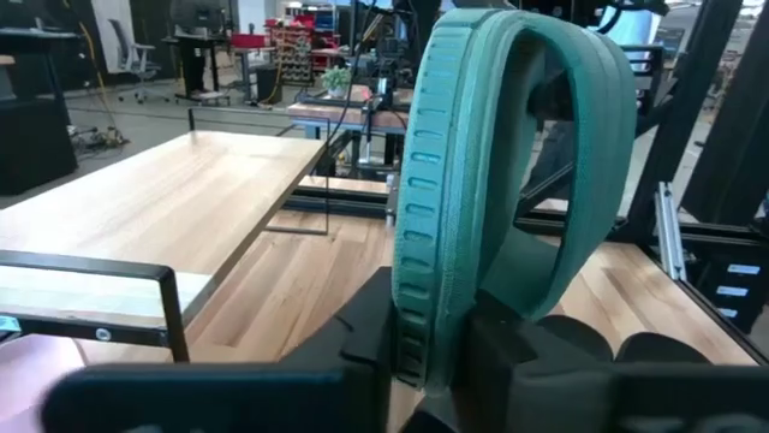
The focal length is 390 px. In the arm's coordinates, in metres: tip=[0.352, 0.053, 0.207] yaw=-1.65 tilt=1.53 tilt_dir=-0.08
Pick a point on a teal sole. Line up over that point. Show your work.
Teal sole: pixel (439, 217)
Spot straight below the gripper: (423, 287)
Gap right in the image ≈ 0.000 m
Gap up in the image ≈ -0.019 m (measured in the arm's xy plane; from this camera angle, the point appears above the landing spot)
Image right, in the arm's axes = (cos(yaw), sin(yaw)) = (cos(-1.65), sin(-1.65)) = (-0.079, -0.997)
Image up, in the arm's axes = (-sin(yaw), cos(yaw)) = (0.997, -0.079)
Move = gap right * image right + gap up * image up = 0.000 * (-0.079, -0.997) + (-0.019) * (0.997, -0.079) = (-0.019, 0.002) m
Target = tip + move = (0.352, 0.053) + (-0.019, 0.002) = (0.333, 0.055) m
Distance to move = sqrt((-0.019)^2 + 0.002^2) = 0.019 m
Lined up already (within 0.02 m)? 0.019 < 0.02, so yes
